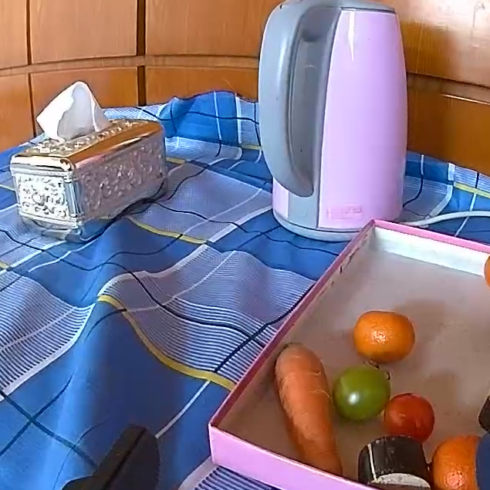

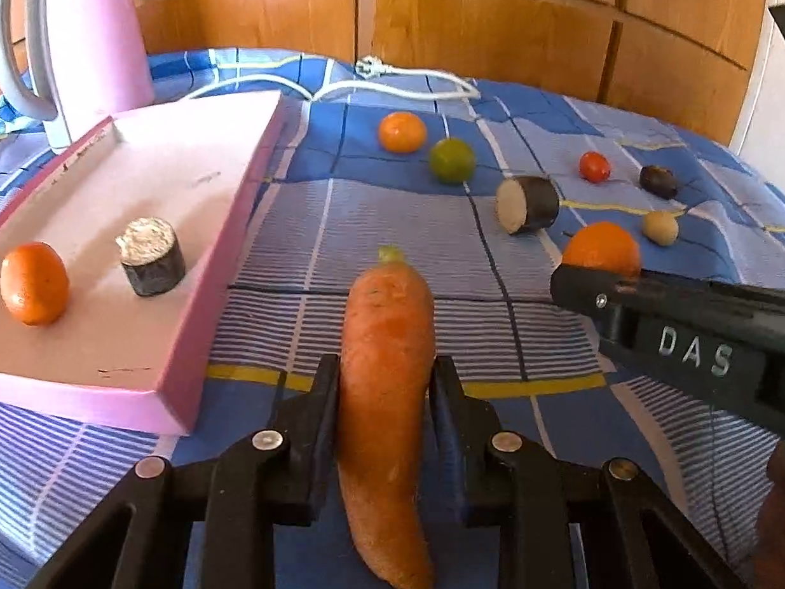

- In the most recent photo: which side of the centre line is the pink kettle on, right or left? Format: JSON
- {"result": "left"}
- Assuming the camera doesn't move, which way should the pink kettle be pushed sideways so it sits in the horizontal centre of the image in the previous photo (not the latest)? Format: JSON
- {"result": "left"}
